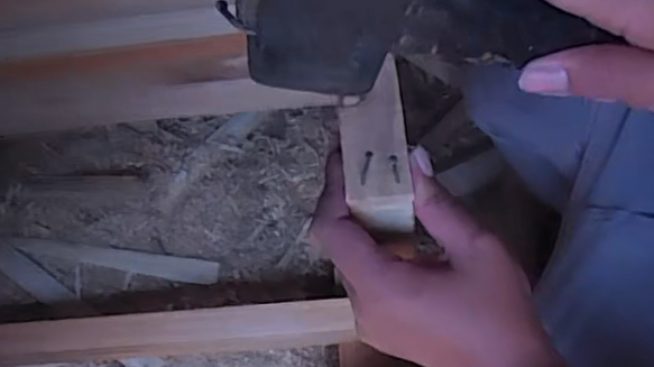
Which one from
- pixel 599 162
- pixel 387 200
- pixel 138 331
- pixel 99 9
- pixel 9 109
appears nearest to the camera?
pixel 387 200

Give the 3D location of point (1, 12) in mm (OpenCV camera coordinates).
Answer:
(-288, -151, 598)

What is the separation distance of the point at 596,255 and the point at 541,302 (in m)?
0.049

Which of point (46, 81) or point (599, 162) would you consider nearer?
point (599, 162)

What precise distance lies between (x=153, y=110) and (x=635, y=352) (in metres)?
0.552

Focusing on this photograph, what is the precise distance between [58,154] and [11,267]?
0.470 ft

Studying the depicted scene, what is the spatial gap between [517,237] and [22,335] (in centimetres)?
50.7

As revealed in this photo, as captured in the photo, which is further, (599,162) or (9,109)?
(9,109)

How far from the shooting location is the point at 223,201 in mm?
788

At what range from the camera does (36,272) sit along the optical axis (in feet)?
2.468

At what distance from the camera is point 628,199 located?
46.7 centimetres

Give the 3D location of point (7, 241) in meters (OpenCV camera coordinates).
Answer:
(-0.361, 0.066, 0.765)

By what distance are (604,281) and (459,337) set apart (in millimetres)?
150

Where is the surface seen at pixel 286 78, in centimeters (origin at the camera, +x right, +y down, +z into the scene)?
(-1.7, -4.3, 27.7)

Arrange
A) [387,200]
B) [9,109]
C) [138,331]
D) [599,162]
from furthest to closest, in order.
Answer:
[9,109]
[138,331]
[599,162]
[387,200]

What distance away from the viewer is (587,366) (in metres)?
0.432

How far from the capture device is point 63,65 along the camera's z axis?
2.222 ft

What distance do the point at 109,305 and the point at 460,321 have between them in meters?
0.498

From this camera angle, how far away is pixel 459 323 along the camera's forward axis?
1.178ft

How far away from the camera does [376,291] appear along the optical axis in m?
0.365

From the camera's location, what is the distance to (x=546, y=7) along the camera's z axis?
274 millimetres

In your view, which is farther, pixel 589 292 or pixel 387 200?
pixel 589 292

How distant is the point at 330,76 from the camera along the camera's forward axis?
0.278m
